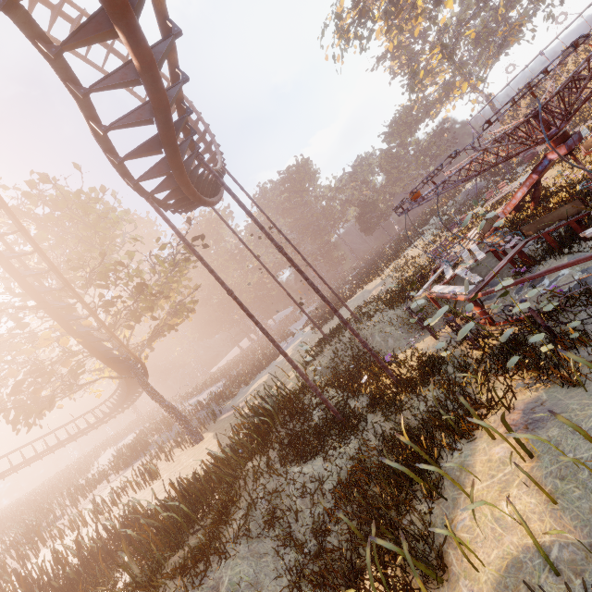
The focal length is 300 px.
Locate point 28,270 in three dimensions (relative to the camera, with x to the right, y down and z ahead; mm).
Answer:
(-11521, -1094, 12734)

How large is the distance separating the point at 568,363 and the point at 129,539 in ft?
44.4

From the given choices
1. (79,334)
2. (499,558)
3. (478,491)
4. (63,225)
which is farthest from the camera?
(63,225)

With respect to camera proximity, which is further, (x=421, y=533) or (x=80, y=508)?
(x=80, y=508)

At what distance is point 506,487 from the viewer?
4.34 metres

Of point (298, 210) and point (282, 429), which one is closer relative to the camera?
point (282, 429)

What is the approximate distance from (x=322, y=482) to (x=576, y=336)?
6.34 metres

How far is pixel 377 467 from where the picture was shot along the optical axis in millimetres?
7012

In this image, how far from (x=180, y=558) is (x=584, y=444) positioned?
900 centimetres

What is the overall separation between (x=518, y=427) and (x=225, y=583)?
6331mm

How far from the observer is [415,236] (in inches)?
1180

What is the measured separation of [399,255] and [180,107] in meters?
23.7

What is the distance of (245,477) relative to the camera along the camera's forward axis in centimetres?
828

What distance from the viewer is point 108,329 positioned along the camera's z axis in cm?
1537

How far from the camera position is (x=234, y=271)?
68125 mm

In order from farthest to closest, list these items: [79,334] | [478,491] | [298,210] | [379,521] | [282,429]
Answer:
[298,210] > [79,334] > [282,429] > [379,521] > [478,491]

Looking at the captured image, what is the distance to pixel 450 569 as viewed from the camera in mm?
4145

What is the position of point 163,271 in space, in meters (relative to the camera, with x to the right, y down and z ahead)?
(-8.87, -1.64, 19.78)

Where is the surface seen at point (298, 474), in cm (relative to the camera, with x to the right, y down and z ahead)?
(6, 464, 768)

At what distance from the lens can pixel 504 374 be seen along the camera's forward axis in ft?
20.8

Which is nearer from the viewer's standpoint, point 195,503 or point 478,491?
point 478,491

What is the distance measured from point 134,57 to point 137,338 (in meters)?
55.6

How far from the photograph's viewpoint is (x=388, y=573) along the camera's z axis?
489 cm
